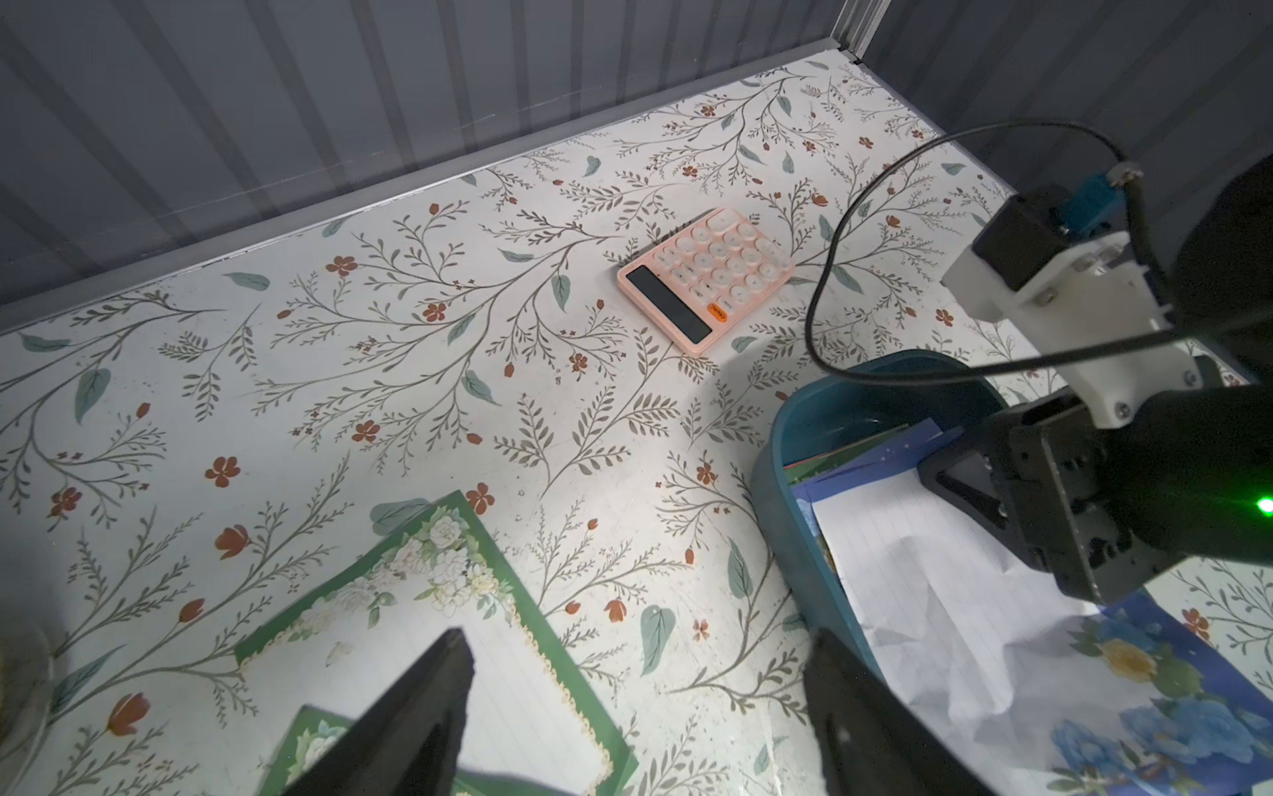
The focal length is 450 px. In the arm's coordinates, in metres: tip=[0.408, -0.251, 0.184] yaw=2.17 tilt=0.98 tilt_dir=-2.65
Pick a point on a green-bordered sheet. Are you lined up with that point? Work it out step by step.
Green-bordered sheet: pixel (426, 586)
Spot straight below the gripper: (589, 657)
Error right in the picture ≈ -0.089 m
Error up in the picture ≈ 0.032 m
Picture right, in the arm's axes = (cos(yaw), sin(yaw)) = (cos(2.17), sin(2.17)) = (-0.564, 0.826)
Picture up, in the arm's axes = (-sin(yaw), cos(yaw)) = (-0.826, -0.564)
Move = error right · picture right + error up · picture up = -0.089 · (-0.564, 0.826) + 0.032 · (-0.826, -0.564) = (0.024, -0.092) m
Target = tip + move = (0.408, -0.251) + (0.024, -0.092) = (0.432, -0.343) m
Distance to move = √(0.024² + (-0.092)²) = 0.095 m
Lined up (within 0.02 m)? 0.095 ≥ 0.02, so no
